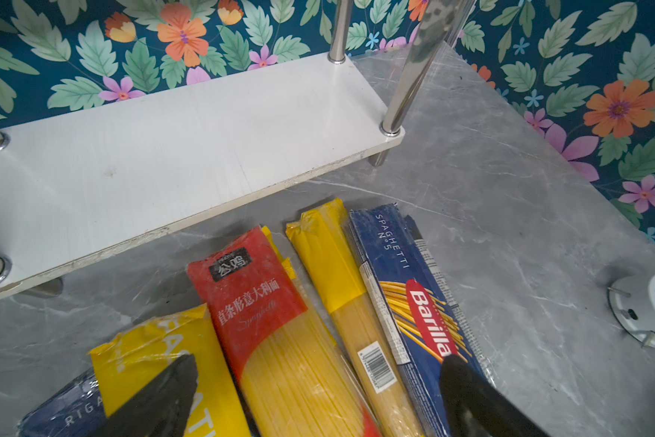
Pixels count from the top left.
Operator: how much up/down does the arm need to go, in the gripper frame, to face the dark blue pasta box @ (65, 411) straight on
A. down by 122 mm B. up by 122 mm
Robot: A
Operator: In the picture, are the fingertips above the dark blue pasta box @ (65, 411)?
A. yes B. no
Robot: A
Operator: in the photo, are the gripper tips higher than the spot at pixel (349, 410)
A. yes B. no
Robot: A
